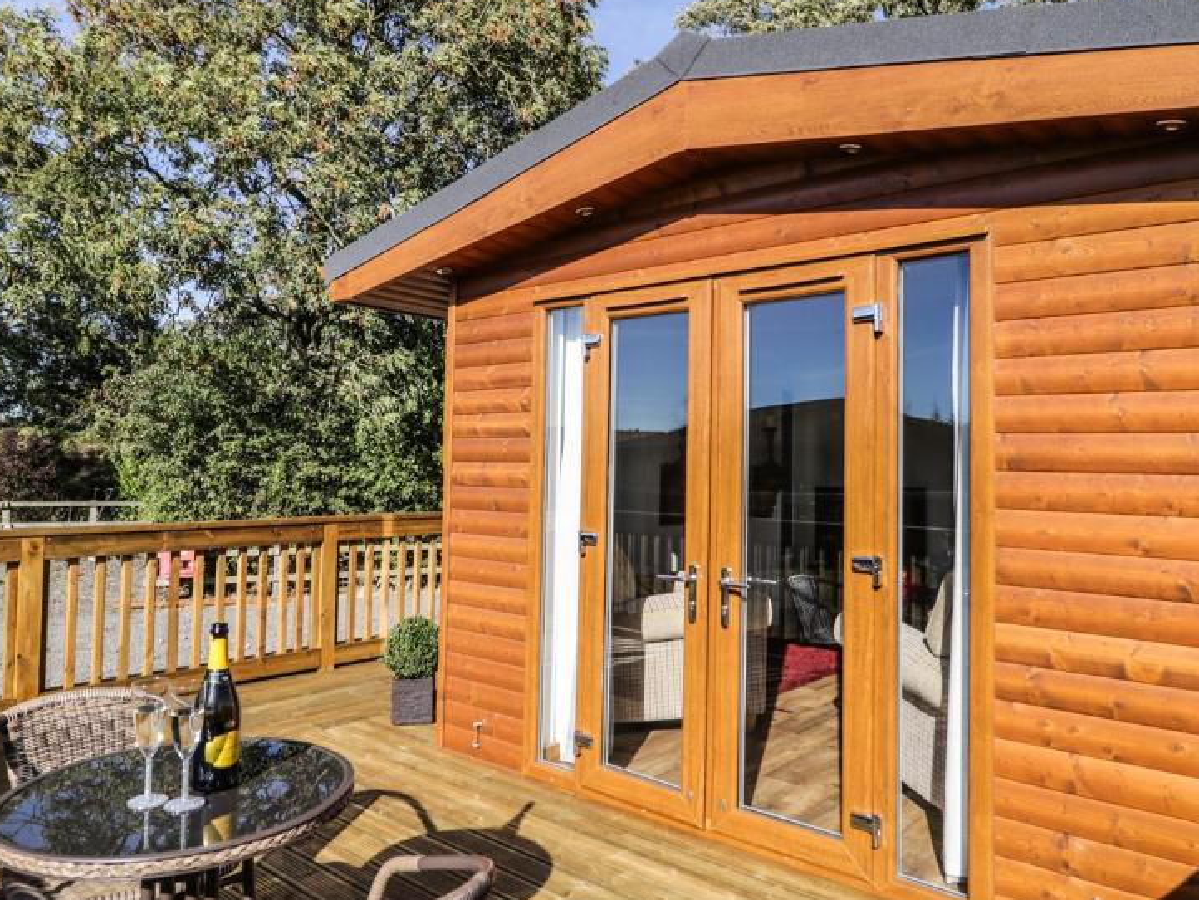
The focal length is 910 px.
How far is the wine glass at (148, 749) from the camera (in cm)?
197.8
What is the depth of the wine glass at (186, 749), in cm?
218.2
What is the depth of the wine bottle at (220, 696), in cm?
207.2
